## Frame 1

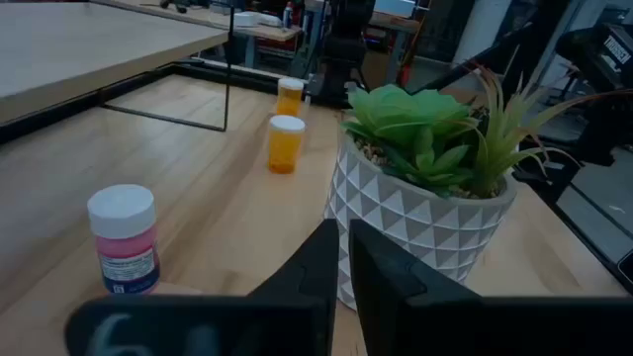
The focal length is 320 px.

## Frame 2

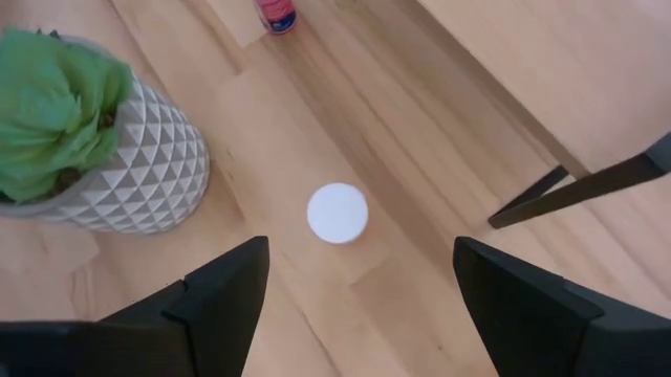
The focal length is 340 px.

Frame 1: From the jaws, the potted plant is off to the right as seen in the photo.
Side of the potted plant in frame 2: left.
